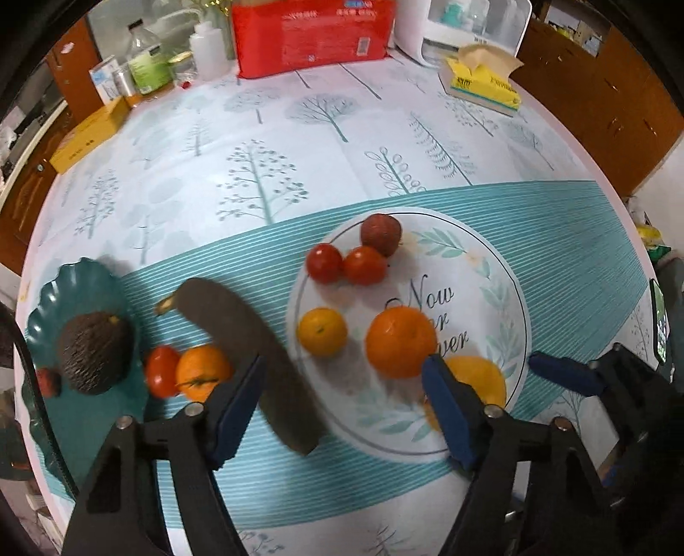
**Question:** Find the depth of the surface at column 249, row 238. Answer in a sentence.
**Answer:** The depth of the surface at column 249, row 238 is 202 mm.

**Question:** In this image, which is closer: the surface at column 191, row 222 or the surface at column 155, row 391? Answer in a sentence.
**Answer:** When the surface at column 191, row 222 and the surface at column 155, row 391 are compared by distance to the camera, the closer is the surface at column 155, row 391.

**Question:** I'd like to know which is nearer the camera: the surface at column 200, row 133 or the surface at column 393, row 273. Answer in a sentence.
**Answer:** Between the surface at column 200, row 133 and the surface at column 393, row 273, the one that comes first in depth is the surface at column 393, row 273.

